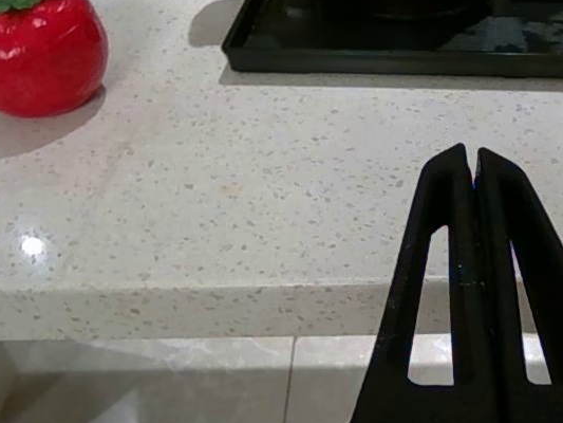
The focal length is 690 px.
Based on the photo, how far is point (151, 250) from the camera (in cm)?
34.4

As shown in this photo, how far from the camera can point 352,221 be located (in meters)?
0.337

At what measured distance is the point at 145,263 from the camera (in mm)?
339

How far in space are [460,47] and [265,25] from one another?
134mm

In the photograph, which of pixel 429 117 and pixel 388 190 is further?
pixel 429 117

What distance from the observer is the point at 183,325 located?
337mm

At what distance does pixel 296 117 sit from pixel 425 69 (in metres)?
0.085

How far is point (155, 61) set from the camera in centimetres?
46.7

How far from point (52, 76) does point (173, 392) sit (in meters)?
1.060

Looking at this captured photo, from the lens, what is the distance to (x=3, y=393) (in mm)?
1423

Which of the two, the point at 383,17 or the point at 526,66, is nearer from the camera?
the point at 526,66

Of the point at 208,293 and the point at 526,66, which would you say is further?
the point at 526,66

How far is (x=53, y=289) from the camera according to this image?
0.337m

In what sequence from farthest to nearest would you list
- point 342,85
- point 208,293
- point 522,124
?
1. point 342,85
2. point 522,124
3. point 208,293

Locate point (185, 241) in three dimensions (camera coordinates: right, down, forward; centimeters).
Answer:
(-4.4, 1.4, 34.5)

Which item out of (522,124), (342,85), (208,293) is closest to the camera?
(208,293)

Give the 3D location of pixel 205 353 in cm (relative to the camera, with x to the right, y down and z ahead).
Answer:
(-14.2, 28.2, 141.3)

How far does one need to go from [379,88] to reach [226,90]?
9.4 cm

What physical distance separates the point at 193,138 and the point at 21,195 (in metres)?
0.092

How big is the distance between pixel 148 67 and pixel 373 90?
0.149 meters

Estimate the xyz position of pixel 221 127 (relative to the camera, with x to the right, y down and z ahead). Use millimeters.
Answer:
(-32, -48, 407)

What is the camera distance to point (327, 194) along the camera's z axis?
35.4 centimetres

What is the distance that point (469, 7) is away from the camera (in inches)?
18.01
